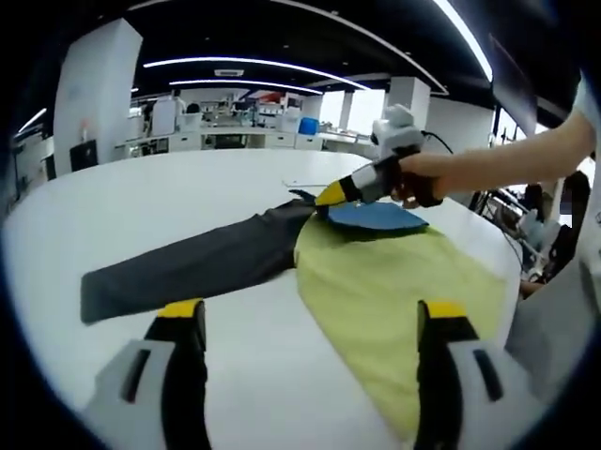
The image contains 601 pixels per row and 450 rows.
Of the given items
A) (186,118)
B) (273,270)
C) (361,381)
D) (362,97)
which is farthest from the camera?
(362,97)

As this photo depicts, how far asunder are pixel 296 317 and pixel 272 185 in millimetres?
399

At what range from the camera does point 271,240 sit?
293mm

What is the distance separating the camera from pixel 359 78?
4574 millimetres

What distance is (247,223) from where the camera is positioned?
32.7cm

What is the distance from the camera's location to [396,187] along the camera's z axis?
26.3 centimetres

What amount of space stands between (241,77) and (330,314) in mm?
7339

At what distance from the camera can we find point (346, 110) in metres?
6.000

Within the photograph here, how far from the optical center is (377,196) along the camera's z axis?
0.267 metres

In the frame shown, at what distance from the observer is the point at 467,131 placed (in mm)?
3300

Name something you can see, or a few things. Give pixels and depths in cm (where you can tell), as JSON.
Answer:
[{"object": "white table", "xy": [113, 206]}, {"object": "dark grey sleeve", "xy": [188, 264], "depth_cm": 21.6}, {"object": "blue sleeve", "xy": [377, 217], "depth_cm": 40.9}]

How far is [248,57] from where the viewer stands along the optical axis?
11.675ft

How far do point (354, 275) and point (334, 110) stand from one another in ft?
23.575

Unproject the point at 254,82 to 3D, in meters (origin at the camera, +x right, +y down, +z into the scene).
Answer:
(-1.907, -4.768, 5.491)

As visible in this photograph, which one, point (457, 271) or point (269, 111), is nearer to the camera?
point (457, 271)

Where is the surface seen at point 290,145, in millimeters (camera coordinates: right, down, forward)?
(-235, -958, 2429)

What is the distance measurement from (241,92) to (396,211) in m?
7.361

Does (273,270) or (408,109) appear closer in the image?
(273,270)
